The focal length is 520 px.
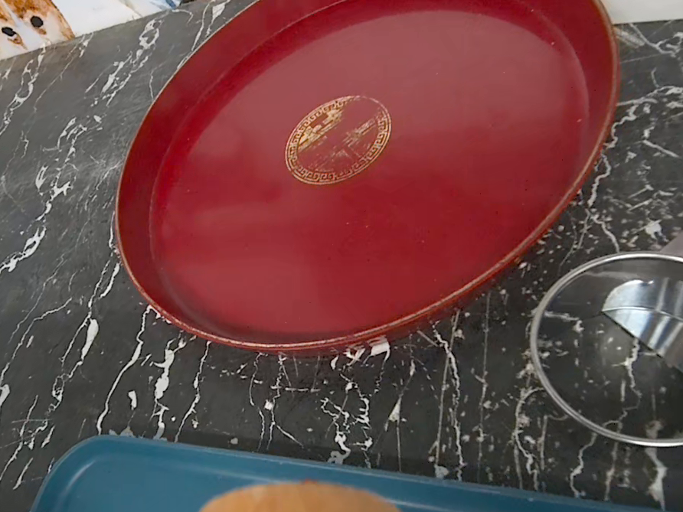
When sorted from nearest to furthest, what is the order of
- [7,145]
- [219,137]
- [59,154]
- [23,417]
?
[23,417]
[219,137]
[59,154]
[7,145]

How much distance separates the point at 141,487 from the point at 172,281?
12.1 cm

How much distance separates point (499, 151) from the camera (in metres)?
0.297

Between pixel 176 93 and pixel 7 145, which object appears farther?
pixel 7 145

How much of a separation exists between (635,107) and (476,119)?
7.8 cm

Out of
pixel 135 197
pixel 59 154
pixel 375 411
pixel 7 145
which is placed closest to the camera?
pixel 375 411

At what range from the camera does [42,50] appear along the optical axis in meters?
0.577

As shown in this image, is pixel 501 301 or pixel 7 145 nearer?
pixel 501 301

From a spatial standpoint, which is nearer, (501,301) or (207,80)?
(501,301)

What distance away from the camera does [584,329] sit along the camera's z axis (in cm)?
23.2

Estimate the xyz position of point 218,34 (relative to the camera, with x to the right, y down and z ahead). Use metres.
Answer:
(-0.097, -0.156, 0.412)

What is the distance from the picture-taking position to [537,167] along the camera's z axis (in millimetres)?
282

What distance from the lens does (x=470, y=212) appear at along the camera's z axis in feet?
0.919

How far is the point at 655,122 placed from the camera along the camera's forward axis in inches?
11.08

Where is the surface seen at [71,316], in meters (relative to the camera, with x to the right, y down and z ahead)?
(-0.186, 0.039, 0.336)

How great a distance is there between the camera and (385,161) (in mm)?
320

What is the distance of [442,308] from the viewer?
0.229 meters

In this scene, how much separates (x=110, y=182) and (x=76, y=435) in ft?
0.651

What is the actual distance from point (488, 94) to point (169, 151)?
22.6 centimetres

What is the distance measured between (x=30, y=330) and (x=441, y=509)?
29.8cm

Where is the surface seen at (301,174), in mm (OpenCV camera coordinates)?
(-28, -47, 338)

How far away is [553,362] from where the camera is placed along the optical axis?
22.7cm

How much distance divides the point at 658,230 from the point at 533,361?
0.270ft
